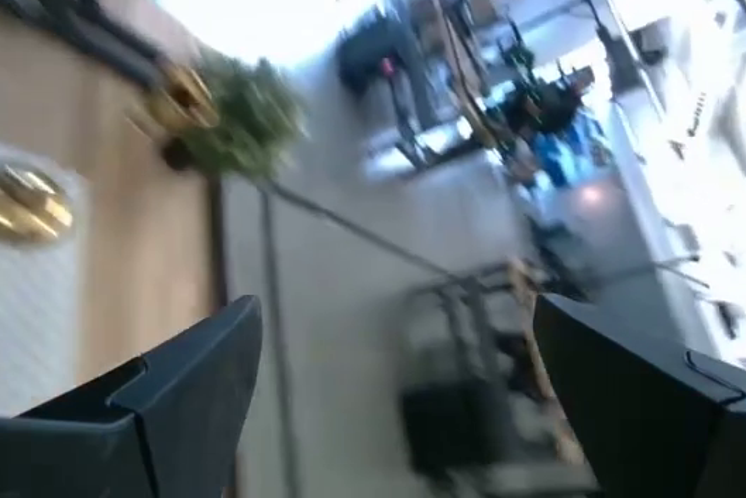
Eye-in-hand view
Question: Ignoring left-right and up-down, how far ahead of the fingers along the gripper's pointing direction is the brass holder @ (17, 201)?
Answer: approx. 233 mm

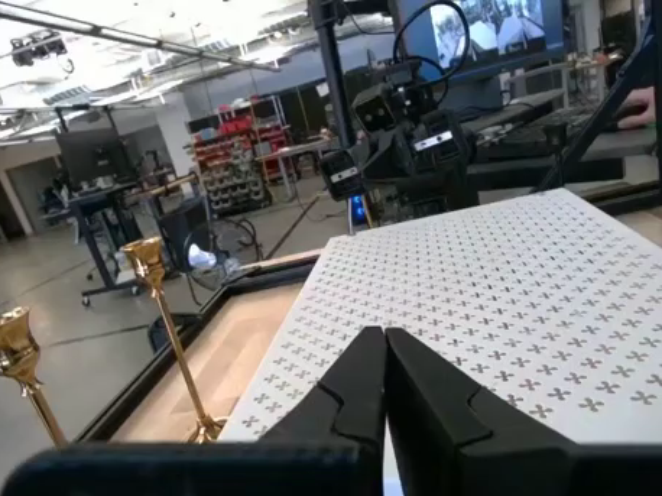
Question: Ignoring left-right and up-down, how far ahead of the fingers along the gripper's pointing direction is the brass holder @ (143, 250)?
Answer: approx. 253 mm

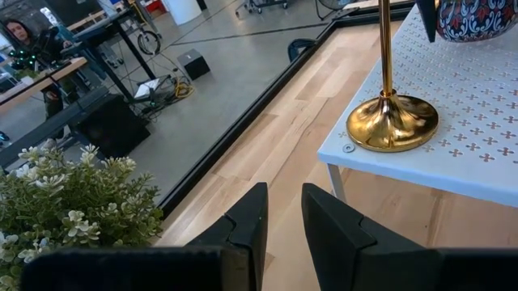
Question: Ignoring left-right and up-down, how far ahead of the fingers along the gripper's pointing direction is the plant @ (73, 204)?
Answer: approx. 118 mm

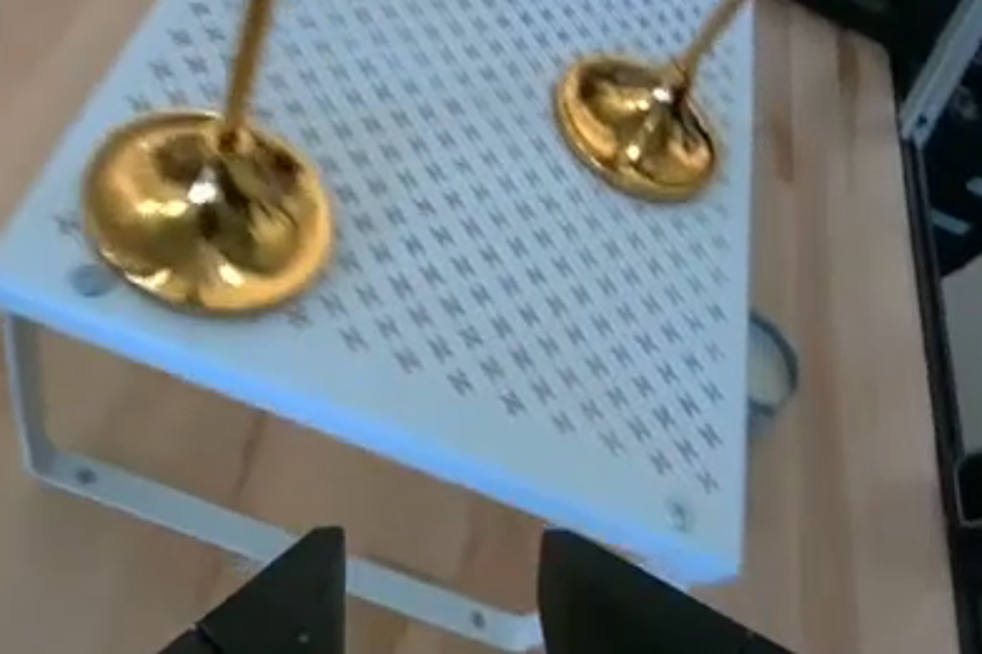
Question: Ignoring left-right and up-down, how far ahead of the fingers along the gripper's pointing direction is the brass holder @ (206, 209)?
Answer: approx. 116 mm

